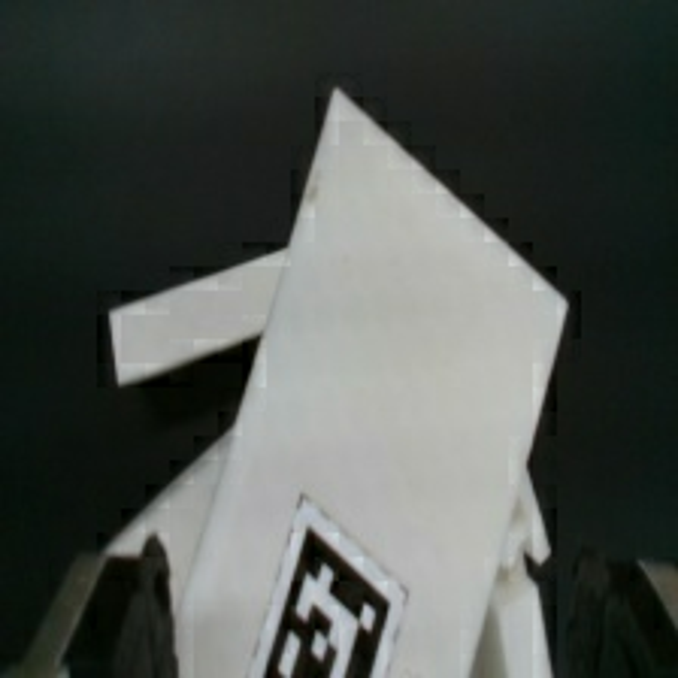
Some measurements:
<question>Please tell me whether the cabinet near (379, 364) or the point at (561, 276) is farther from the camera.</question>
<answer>The point at (561, 276), I'd say.</answer>
